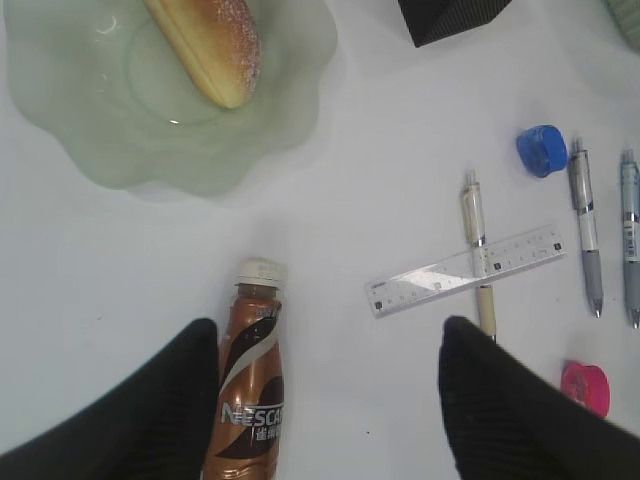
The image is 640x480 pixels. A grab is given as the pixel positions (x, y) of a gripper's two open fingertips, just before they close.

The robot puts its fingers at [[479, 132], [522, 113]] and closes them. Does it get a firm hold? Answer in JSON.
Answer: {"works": false, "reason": "misses"}

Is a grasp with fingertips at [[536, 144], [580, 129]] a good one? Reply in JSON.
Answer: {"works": false, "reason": "finger_hits_object"}

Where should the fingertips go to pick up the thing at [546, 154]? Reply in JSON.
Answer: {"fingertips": [[508, 109], [554, 202]]}

